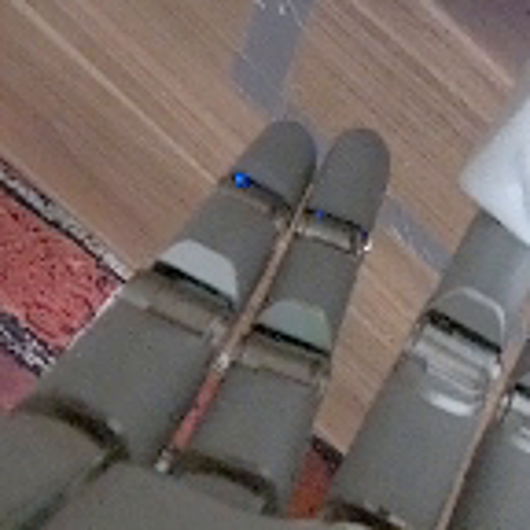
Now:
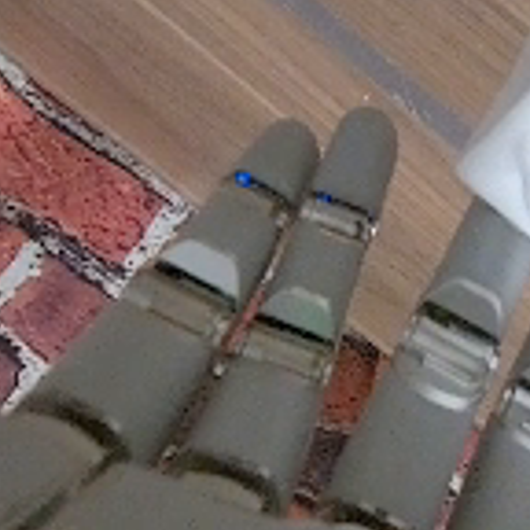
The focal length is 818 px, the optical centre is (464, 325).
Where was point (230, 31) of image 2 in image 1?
[207, 131]
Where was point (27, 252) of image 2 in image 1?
out of view
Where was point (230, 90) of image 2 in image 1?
[201, 187]
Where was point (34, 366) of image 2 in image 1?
out of view
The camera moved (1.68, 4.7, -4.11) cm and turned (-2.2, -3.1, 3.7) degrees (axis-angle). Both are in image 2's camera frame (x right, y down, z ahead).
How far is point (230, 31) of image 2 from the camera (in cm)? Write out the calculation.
Match in image 1: (207, 131)
Lens distortion: small, but non-square pixels can throw off triangulation
Depth ≈ 38.8 cm
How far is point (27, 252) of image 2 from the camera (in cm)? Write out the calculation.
Match in image 1: out of view, so can't triangulate
Depth ≈ 54.3 cm
